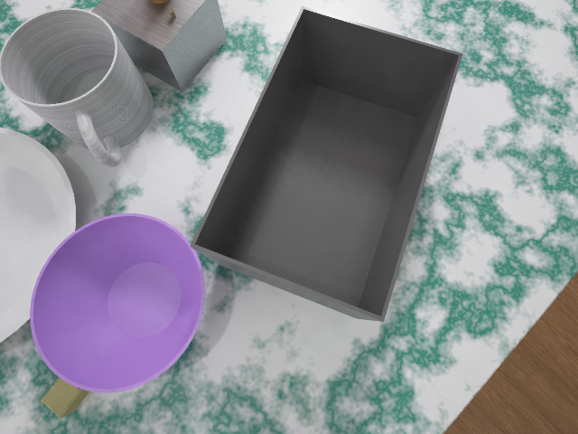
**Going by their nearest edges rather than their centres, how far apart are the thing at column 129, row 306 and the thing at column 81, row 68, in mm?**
~47 millimeters

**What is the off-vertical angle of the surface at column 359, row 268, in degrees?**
~90 deg

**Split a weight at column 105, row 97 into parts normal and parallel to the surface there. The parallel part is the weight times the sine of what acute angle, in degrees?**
~90 deg

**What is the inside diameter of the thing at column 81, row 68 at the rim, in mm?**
~86 millimeters

